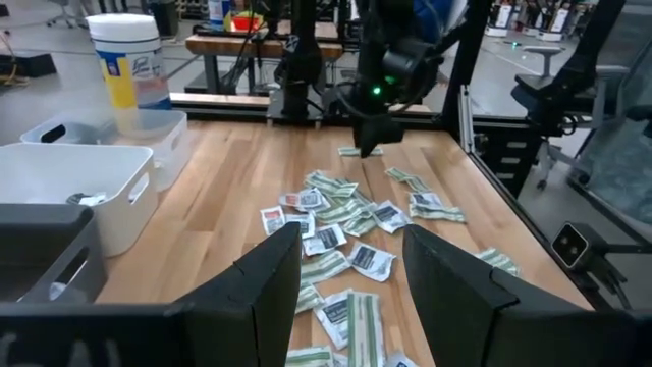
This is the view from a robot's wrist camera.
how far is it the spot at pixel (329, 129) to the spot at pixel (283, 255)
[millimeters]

The estimated distance from the spot at pixel (283, 255) to the spot at pixel (329, 129) is 677 mm.

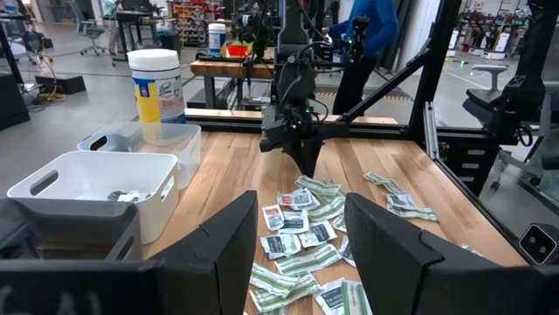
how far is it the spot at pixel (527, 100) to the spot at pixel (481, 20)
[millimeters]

The estimated distance from the spot at pixel (481, 20) to the spot at pixel (527, 100) is 5425 mm.

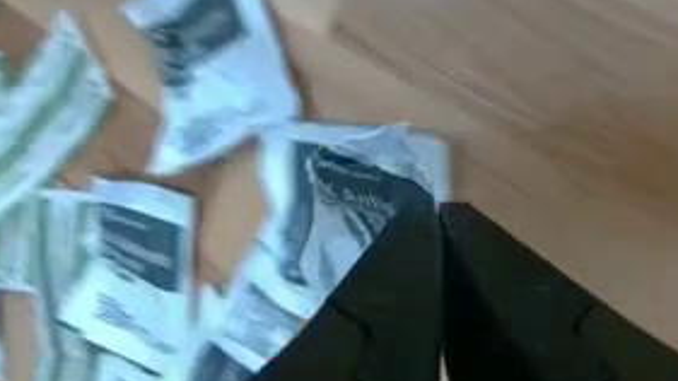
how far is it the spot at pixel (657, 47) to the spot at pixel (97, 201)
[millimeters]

The estimated distance from the spot at pixel (97, 201) to the spot at pixel (657, 47) is 173 mm.

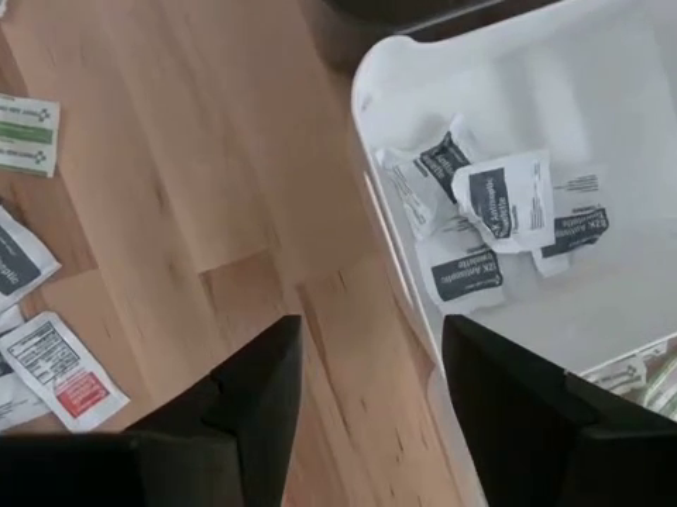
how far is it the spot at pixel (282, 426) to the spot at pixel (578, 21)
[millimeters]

The estimated distance from the spot at pixel (578, 21) to the spot at pixel (282, 426) is 243 mm.

